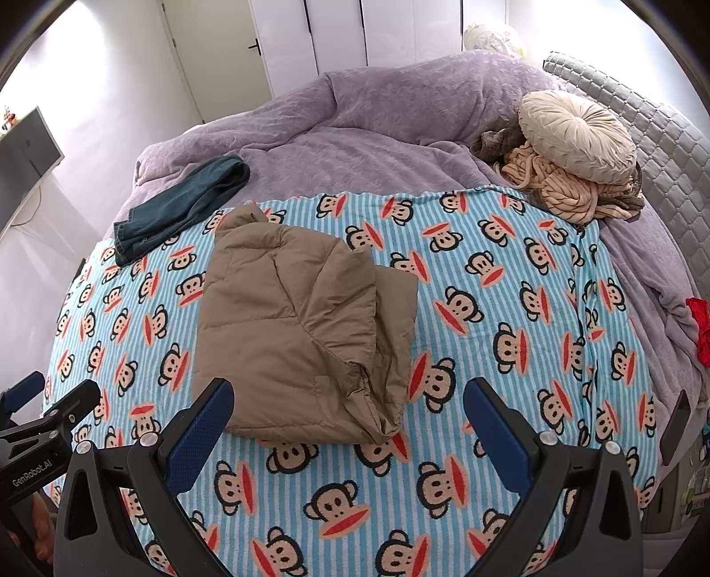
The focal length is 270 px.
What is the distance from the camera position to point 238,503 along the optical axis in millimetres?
287

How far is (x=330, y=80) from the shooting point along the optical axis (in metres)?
0.763

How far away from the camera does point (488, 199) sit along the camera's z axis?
539 millimetres

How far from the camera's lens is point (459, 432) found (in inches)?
12.65

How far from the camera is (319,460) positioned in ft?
1.065

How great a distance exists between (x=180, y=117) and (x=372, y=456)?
9.640 ft

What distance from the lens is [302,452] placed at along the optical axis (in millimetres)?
334

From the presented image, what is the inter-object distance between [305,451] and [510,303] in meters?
0.402

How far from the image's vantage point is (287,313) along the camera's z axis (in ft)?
1.039

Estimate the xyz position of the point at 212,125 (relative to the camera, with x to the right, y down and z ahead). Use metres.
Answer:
(-0.519, -0.683, 0.796)

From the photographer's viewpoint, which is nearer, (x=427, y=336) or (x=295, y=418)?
(x=295, y=418)

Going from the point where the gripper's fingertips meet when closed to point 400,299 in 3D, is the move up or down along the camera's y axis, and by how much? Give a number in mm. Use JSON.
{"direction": "up", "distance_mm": 42}

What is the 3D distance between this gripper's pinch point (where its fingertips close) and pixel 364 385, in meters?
0.179

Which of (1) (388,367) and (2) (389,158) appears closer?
(1) (388,367)

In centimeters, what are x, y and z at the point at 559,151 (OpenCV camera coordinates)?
(51.7, -37.2, 43.7)

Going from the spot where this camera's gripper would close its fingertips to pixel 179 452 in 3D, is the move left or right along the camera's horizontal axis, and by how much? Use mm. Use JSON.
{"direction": "left", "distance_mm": 56}

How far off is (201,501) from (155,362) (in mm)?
264

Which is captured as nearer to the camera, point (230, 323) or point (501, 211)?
point (230, 323)

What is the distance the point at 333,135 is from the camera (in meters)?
0.774

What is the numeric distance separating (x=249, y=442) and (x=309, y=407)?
0.150 m

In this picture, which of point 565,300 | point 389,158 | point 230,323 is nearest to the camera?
point 230,323

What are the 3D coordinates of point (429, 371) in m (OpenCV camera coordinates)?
(0.118, 0.097, 0.375)

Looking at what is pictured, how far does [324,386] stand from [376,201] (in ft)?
1.434

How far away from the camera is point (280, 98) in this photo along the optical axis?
821 mm

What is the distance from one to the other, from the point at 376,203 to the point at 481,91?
564 mm

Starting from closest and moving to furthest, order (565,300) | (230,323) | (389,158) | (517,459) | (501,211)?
(517,459)
(230,323)
(565,300)
(501,211)
(389,158)

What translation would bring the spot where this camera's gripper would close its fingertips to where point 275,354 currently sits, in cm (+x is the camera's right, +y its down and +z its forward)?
(-8.0, 1.9, 16.0)
